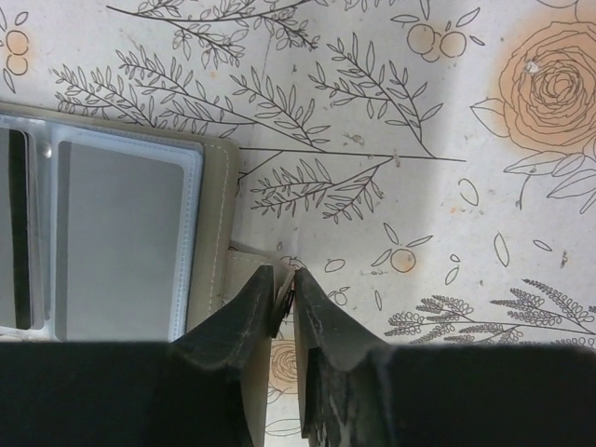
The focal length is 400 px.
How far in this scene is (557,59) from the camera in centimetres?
13.1

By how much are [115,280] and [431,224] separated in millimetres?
124

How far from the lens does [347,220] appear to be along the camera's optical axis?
0.151 m

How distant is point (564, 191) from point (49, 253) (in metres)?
0.193

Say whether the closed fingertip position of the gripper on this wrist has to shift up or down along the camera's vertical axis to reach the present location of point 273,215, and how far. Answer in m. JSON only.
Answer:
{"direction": "up", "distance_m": 0.023}

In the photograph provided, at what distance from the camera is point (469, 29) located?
0.432 ft

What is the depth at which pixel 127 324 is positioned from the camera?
0.161m

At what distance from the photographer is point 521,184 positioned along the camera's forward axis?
141 millimetres

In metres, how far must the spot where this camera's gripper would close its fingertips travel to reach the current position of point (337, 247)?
0.024

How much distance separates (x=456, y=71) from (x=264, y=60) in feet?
0.213

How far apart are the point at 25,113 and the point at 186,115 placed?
66 mm

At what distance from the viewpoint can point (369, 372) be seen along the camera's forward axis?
0.038 meters

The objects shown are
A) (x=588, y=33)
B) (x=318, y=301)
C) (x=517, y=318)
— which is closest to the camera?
(x=318, y=301)

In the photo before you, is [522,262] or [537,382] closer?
[537,382]

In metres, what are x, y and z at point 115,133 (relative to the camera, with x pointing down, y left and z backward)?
(-0.034, 0.069, -0.148)

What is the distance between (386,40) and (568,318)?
12.0 centimetres

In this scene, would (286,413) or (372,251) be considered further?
(286,413)

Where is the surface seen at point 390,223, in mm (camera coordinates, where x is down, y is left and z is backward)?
(0, -34, -149)

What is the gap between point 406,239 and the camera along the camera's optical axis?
0.492ft

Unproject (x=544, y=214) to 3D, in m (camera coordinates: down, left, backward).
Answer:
(-0.003, -0.086, -0.142)

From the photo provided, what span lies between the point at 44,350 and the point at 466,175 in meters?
0.138

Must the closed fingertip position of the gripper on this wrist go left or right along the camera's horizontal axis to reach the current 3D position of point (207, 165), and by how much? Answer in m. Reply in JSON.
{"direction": "left", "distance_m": 0.028}

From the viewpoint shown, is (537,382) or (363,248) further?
(363,248)

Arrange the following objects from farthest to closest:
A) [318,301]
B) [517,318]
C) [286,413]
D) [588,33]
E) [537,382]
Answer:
1. [286,413]
2. [517,318]
3. [588,33]
4. [318,301]
5. [537,382]

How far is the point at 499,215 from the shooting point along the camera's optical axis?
0.144 m

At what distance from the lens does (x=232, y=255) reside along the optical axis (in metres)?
0.159

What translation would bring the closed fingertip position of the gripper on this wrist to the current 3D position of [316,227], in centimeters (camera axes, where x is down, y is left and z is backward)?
(-1.8, -1.2, -0.4)
